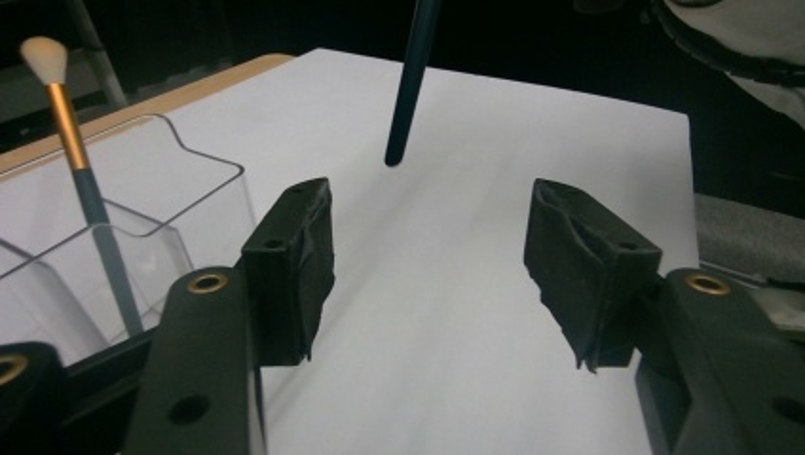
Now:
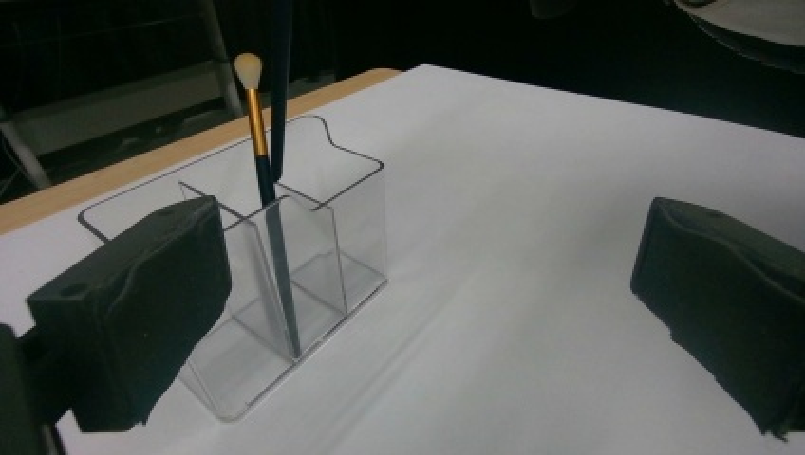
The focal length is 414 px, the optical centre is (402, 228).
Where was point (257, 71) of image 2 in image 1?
[59, 59]
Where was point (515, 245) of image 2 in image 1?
[414, 240]
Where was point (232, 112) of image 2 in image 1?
[116, 106]
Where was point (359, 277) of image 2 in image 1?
hidden
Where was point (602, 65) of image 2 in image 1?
[500, 45]
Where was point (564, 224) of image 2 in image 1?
[464, 213]
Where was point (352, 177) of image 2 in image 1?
[212, 185]
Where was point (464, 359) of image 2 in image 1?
[360, 378]
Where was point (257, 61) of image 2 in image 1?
[58, 47]
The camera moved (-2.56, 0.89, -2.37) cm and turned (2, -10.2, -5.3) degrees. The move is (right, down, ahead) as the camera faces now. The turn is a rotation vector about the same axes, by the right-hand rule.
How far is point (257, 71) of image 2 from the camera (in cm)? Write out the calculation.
Match in image 1: (59, 59)
Lens distortion: small
With the camera's turn undone = (59, 59) rotated by (-2, 10.2, 5.3) degrees = (185, 70)
Parallax in x = 185 - 257 = -72 px
Pixels from centre = 185 - 402 = -217 px
Depth = (focal length * move right - pixels from centre * move ahead) / parallax = (414 * (-2.56) - (-217) * (-2.37)) / (-72) = (-1059.84 - 514.29) / (-72) = -1574.13 / (-72) = 21.9 cm
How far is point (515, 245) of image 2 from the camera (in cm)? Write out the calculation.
Match in image 1: (414, 240)
Lens distortion: small
With the camera's turn undone = (414, 240) rotated by (-2, 10.2, 5.3) degrees = (487, 259)
Parallax in x = 487 - 515 = -28 px
Pixels from centre = 487 - 402 = 85 px
Depth = (focal length * move right - pixels from centre * move ahead) / parallax = (414 * (-2.56) - 85 * (-2.37)) / (-28) = (-1059.84 - (-201.45)) / (-28) = -858.39 / (-28) = 30.7 cm
